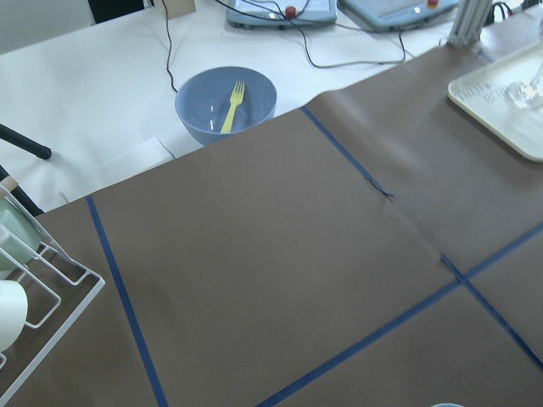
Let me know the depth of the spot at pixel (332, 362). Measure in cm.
46.5 centimeters
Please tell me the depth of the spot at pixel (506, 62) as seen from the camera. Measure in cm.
77.4 centimeters
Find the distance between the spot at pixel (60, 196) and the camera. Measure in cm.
75.4 centimeters
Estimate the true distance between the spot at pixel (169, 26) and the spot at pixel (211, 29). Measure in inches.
4.7 inches
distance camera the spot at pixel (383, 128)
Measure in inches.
27.2 inches
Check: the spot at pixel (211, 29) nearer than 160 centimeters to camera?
Yes
